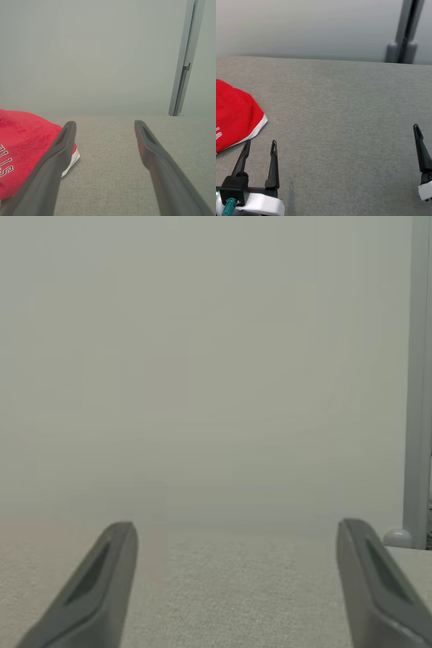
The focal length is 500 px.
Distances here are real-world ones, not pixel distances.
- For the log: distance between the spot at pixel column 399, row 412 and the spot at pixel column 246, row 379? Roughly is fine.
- 20 cm.
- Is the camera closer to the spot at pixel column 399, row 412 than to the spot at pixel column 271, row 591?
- Nope.
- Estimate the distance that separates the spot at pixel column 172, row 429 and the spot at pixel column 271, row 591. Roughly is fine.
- 42 cm.
